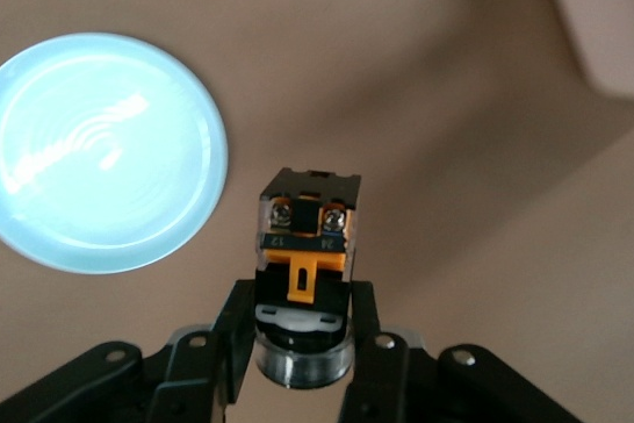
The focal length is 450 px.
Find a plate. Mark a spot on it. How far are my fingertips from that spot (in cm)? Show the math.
Where the fingertips would meet: at (301, 322), depth ≈ 16.4 cm
Plate: at (95, 152), depth ≈ 35.2 cm
Forward = object depth − fingertip depth = 35.2 − 16.4 = 18.8 cm
Right of the fingertips ≈ -17.4 cm
Down from the fingertips ≈ -6.2 cm
Distance = √(forward² + right² + down²) = √(18.8² + (-17.4)² + (-6.2)²) = 26.4 cm
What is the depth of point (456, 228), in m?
0.454
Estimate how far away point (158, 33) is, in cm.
35.7
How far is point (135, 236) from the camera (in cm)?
36.9
